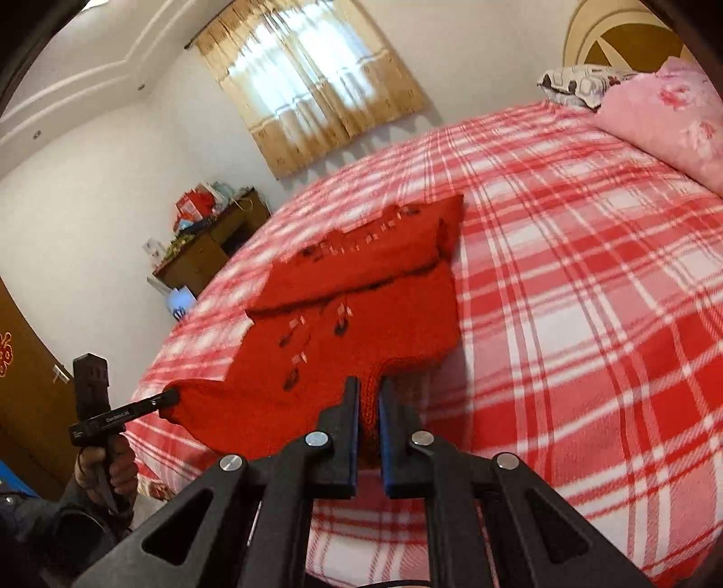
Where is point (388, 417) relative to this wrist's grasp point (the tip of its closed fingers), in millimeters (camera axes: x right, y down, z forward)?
(8, 2, -34)

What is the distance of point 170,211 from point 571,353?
2.960 metres

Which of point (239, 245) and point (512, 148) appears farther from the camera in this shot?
point (239, 245)

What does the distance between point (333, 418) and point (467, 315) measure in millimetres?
194

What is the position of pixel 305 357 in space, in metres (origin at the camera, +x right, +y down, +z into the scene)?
(-0.072, 0.056, 0.330)

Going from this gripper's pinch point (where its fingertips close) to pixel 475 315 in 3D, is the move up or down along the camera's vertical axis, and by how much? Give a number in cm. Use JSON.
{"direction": "up", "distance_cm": 3.2}

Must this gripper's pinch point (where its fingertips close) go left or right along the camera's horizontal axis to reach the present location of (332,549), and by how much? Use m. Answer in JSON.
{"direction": "left", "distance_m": 0.026}

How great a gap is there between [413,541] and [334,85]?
2.462 m

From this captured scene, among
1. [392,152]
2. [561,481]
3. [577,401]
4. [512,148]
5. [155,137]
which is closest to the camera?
[561,481]

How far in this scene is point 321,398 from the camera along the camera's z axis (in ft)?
0.862

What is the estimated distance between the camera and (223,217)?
209.1 centimetres

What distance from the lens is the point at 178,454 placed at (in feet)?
1.083

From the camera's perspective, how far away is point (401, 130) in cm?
187.7

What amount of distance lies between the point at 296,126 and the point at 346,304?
2.287 meters

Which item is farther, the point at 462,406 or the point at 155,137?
the point at 155,137

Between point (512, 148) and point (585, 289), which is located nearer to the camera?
point (585, 289)

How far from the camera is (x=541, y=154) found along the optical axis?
42.6cm

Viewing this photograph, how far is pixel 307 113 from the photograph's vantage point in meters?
1.839

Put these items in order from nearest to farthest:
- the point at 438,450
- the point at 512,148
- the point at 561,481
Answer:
the point at 438,450
the point at 561,481
the point at 512,148

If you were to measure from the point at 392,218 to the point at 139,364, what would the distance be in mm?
2262

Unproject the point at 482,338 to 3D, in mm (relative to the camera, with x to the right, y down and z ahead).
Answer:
(102, 23, 223)

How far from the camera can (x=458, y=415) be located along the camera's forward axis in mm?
185

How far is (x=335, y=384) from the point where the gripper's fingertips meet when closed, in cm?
14.7

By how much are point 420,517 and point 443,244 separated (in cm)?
29.8

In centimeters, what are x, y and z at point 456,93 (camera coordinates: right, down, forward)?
(70.4, -165.7, 154.3)

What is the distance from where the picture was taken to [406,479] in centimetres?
6.8

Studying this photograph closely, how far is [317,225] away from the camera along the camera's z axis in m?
0.755
